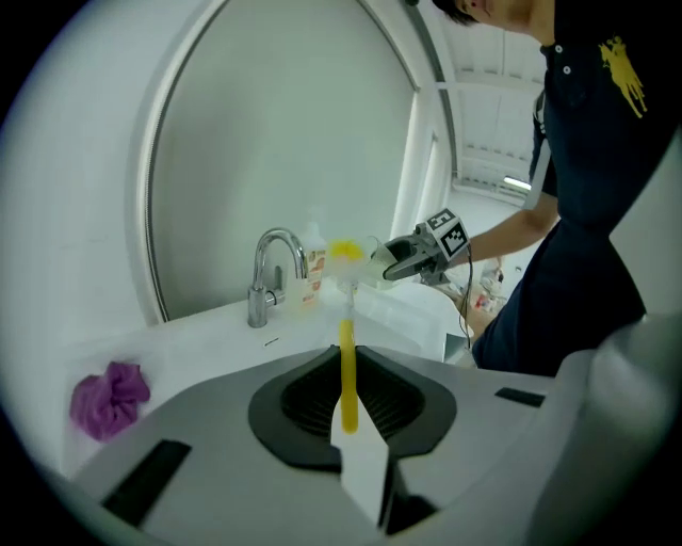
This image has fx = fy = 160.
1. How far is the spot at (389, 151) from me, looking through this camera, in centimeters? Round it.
95
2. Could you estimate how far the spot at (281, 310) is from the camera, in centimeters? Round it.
45
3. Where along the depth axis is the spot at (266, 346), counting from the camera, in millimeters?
351
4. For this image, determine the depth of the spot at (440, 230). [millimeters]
267
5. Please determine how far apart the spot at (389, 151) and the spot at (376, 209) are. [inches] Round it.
17
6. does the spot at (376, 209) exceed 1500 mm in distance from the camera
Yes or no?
no
